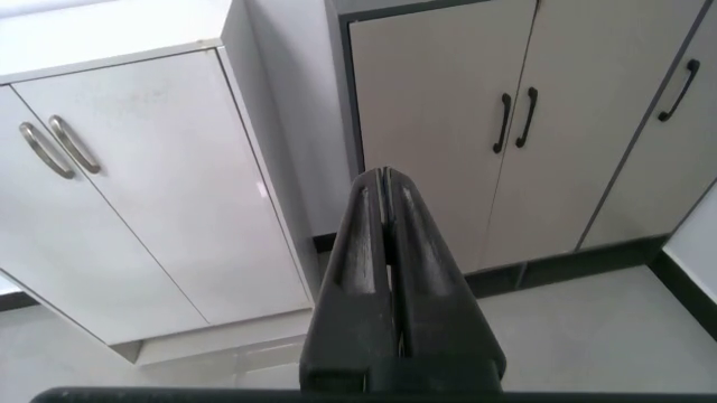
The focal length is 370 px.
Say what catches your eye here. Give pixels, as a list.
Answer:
- white cabinet (147, 191)

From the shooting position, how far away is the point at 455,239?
2.687 ft
